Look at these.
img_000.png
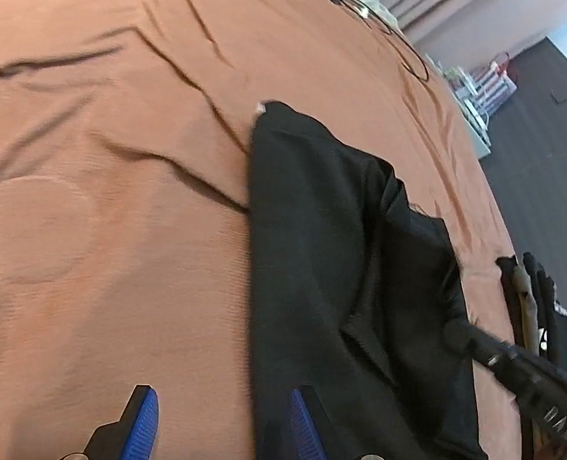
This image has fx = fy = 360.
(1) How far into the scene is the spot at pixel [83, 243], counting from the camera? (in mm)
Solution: About 128 millimeters.
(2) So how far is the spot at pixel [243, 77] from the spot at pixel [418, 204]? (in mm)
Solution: roughly 224 millimeters
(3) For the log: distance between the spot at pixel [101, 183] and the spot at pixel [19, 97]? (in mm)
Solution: About 70 millimeters.
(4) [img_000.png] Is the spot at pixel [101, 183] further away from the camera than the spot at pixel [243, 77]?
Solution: no
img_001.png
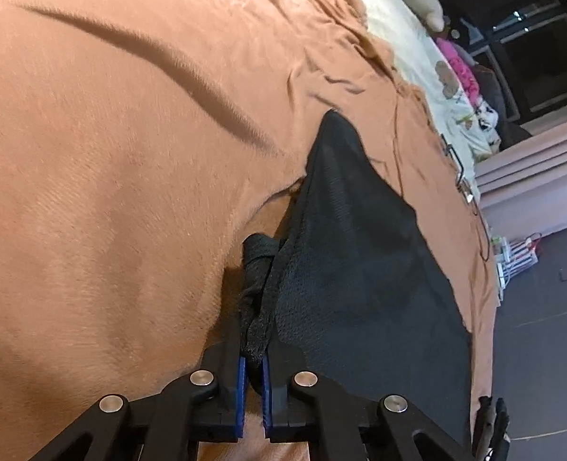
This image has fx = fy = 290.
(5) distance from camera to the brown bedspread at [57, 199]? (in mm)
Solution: It's 91 millimeters away.
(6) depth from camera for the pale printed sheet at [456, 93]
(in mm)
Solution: Depth: 1238 millimeters.
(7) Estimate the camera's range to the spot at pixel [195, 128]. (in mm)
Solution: 154 millimeters or so.
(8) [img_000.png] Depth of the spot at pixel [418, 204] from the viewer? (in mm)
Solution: Looks like 375 millimeters.
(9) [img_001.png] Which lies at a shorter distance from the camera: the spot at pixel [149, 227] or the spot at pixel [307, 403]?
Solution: the spot at pixel [307, 403]
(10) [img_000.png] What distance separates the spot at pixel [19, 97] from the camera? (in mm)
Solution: Roughly 137 millimeters.
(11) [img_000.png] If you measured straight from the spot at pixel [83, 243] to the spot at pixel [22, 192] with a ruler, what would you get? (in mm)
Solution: approx 36 millimeters
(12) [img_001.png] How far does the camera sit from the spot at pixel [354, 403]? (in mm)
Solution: Around 67 millimeters.
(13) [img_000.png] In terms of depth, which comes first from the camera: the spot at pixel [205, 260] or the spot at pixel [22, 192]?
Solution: That's the spot at pixel [22, 192].
